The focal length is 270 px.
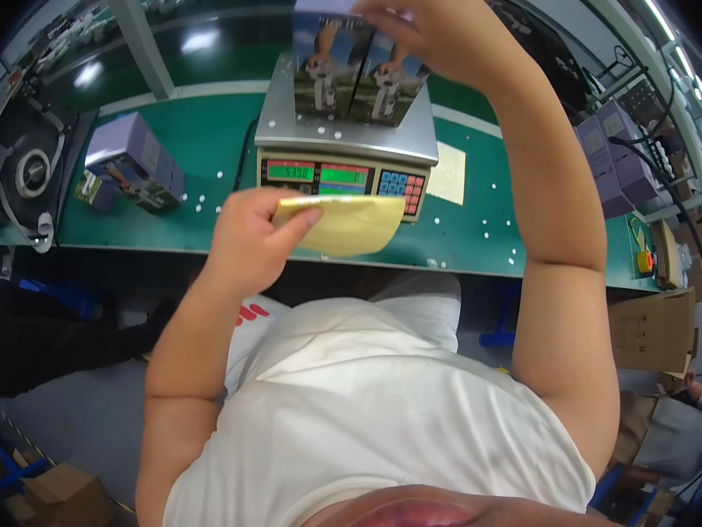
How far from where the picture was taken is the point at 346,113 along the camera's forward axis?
13.67 inches

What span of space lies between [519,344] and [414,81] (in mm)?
331

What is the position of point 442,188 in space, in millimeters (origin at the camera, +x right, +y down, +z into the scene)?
(170, -141, 475)

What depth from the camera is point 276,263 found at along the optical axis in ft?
0.746

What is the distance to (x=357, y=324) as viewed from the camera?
0.376 m

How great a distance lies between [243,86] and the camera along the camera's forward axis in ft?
1.499

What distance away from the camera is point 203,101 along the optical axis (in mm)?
420

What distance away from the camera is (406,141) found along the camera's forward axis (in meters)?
0.381

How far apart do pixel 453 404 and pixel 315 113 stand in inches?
15.71

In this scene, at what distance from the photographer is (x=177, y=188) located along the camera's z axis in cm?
36.5

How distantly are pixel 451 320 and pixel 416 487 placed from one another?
0.559 meters

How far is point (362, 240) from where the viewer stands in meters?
0.301

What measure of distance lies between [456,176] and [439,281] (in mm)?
263

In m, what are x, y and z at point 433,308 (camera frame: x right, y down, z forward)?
(0.184, 0.099, 0.583)

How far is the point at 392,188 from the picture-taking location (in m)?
0.408

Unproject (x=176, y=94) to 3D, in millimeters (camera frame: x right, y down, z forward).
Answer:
(-381, -377, 414)
